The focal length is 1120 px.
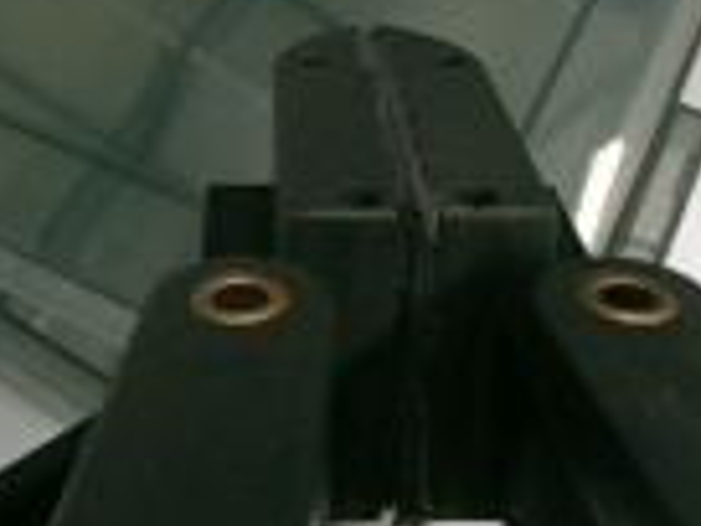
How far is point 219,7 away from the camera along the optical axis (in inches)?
8.35

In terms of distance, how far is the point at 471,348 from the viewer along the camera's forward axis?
87 mm

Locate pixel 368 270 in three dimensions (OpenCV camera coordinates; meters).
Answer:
(0.001, 0.000, 0.085)

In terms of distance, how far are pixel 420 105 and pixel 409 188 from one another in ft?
0.053

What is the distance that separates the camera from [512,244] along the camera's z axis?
8.5 cm

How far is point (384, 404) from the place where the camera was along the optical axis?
0.088m

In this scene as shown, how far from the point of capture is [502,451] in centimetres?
9.0

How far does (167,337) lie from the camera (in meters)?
0.074

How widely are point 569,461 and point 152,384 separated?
0.089 feet

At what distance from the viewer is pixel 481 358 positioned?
3.45 inches

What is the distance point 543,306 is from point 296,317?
1.7 cm

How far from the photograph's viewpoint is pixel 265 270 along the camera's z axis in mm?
82

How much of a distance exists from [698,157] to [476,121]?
0.156 m

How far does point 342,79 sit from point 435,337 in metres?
0.033

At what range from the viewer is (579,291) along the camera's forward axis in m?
0.081

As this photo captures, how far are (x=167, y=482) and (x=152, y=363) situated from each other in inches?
0.47

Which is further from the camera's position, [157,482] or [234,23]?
[234,23]

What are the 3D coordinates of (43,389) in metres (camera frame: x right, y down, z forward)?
(-0.049, 0.020, 0.178)

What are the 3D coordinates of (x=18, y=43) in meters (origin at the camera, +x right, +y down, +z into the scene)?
(-0.060, -0.040, 0.197)
